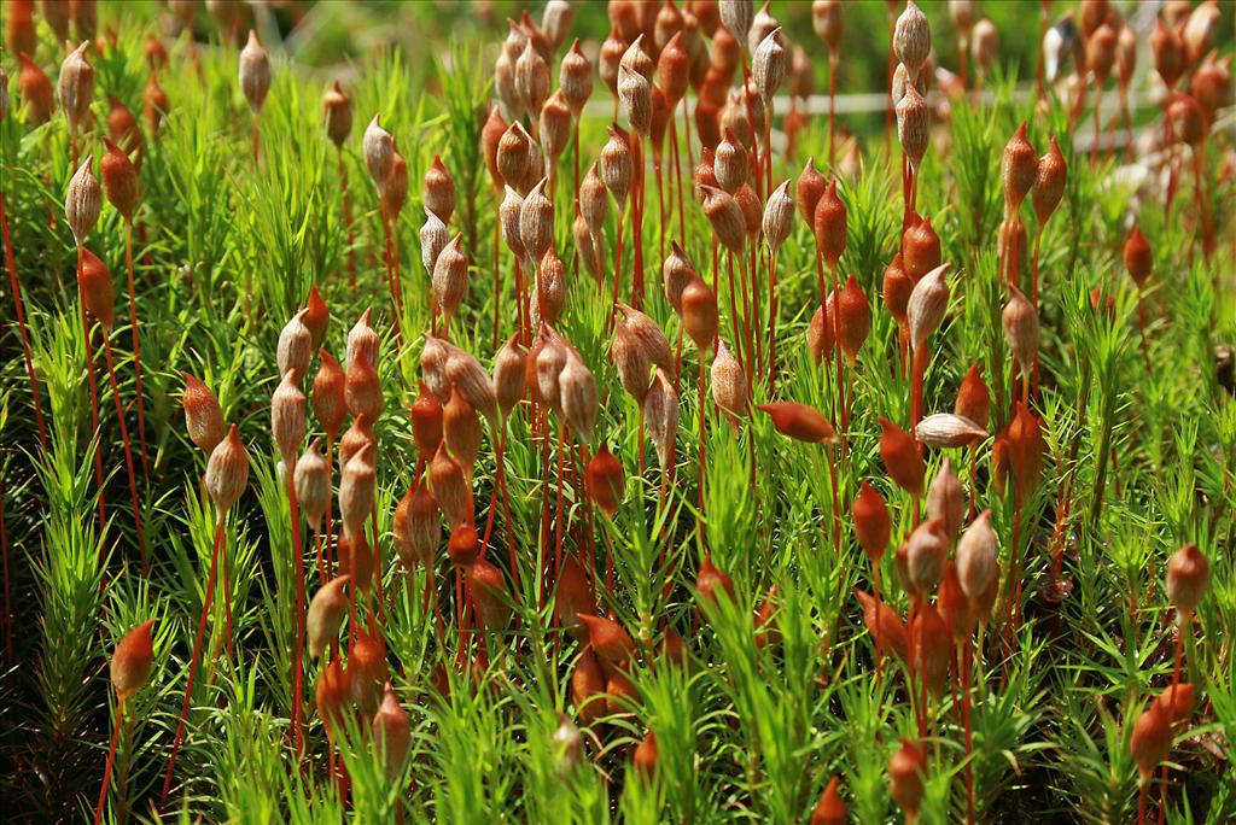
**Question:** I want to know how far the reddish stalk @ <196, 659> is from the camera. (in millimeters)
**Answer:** The camera is 167mm from the reddish stalk @ <196, 659>.

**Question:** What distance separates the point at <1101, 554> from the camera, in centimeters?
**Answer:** Estimated at 18.7cm.

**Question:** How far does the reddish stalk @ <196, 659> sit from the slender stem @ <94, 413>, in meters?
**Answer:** About 0.027m.

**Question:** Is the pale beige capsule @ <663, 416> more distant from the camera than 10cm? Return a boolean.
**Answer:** True

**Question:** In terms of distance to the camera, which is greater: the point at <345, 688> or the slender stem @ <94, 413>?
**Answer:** The farther one is the slender stem @ <94, 413>.

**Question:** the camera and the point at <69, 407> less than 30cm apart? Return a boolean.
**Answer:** True

